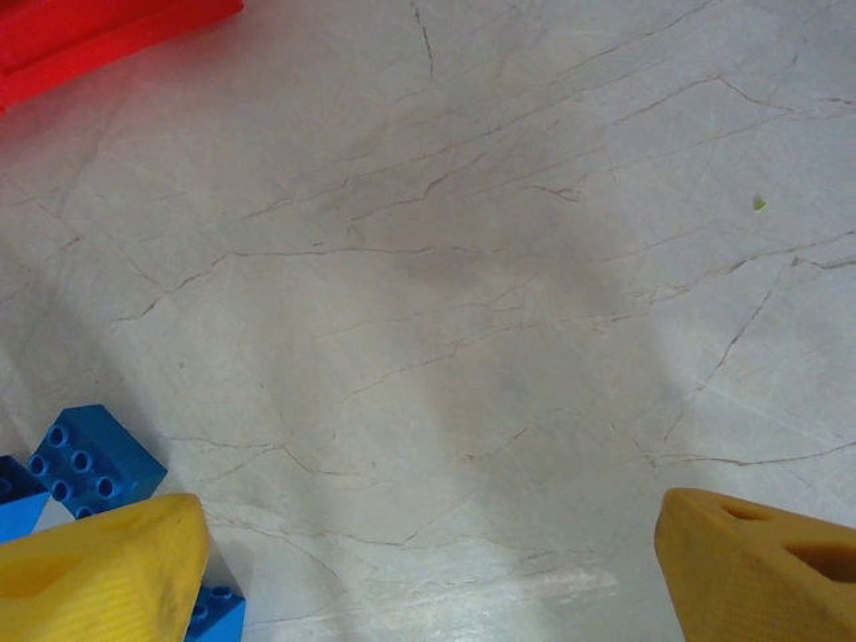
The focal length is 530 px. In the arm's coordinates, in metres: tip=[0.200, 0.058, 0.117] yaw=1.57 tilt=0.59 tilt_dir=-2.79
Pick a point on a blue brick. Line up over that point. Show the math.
Blue brick: pixel (94, 467)
Where the gripper would land: (493, 441)
Error right in the picture ≈ -0.163 m
Error up in the picture ≈ -0.012 m
Picture right, in the arm's axes = (cos(yaw), sin(yaw)) = (cos(1.57), sin(1.57)) = (0.001, 1.000)
Picture up, in the arm's axes = (-sin(yaw), cos(yaw)) = (-1.000, 0.001)
Move = error right × picture right + error up × picture up = -0.163 × (0.001, 1.000) + (-0.012) × (-1.000, 0.001) = (0.012, -0.163) m
Goal = tip + move = (0.200, 0.058) + (0.012, -0.163) = (0.212, -0.105) m
Distance to move = √(0.012² + (-0.163)²) = 0.163 m
Already lined up (within 0.02 m)? 0.163 ≥ 0.02, so no
